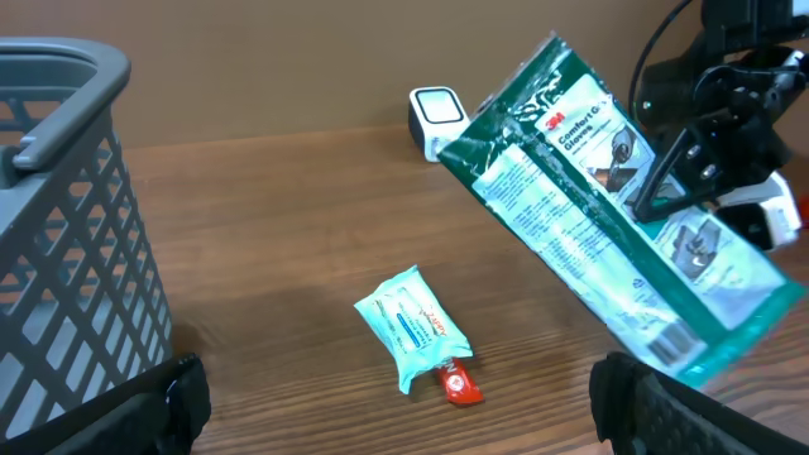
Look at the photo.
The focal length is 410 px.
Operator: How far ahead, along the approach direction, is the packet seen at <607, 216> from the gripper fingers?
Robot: That'd be 22.2 centimetres.
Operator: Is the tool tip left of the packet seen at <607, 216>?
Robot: Yes
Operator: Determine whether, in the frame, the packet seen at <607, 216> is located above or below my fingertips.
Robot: In the frame, the packet seen at <607, 216> is above the fingertips.
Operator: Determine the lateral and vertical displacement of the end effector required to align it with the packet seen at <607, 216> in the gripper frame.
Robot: You'd move 15.7 centimetres to the right and 6.0 centimetres down.
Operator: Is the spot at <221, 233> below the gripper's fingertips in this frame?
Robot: No.
